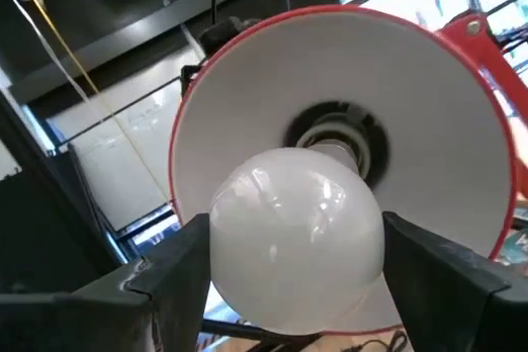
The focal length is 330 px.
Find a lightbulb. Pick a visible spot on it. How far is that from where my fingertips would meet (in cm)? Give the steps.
Where the fingertips would meet: at (298, 227), depth ≈ 10.9 cm
Lightbulb: at (297, 234), depth ≈ 9.2 cm
Ahead = object depth - fingertip depth = 9.2 - 10.9 = -1.7 cm
Right of the fingertips ≈ -0.2 cm
Down from the fingertips ≈ -0.1 cm
Total distance = sqrt(ahead^2 + right^2 + down^2) = sqrt((-1.7)^2 + (-0.2)^2 + (-0.1)^2) = 1.7 cm
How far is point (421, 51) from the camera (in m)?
0.116
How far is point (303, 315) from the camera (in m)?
0.093
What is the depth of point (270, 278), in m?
0.092
